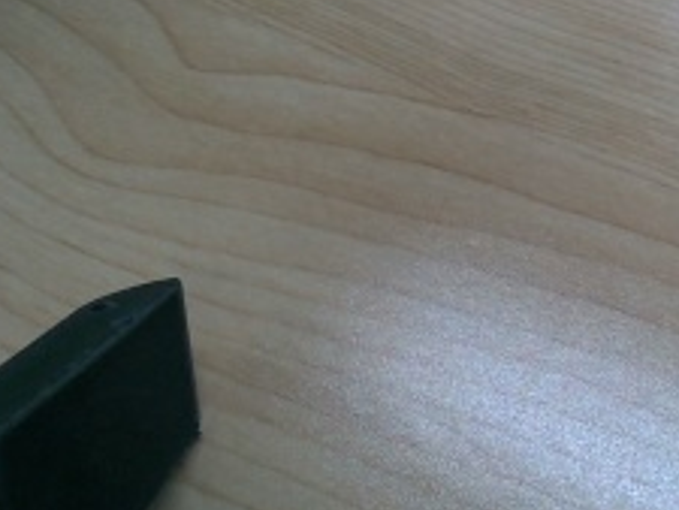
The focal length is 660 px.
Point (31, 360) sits 72 mm from the camera.
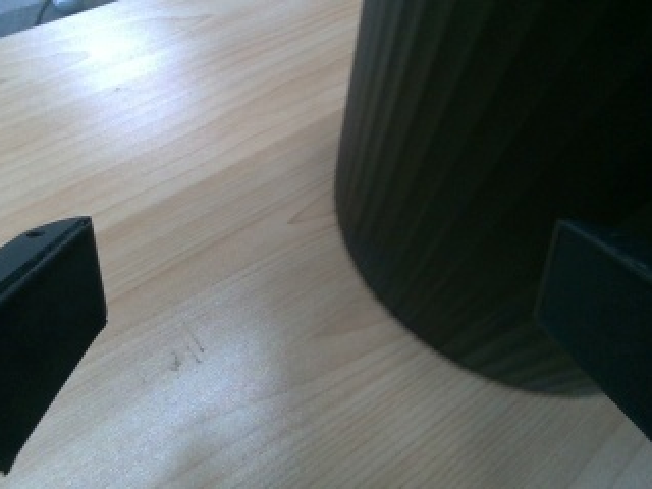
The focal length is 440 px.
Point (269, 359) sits 185 mm from the camera.
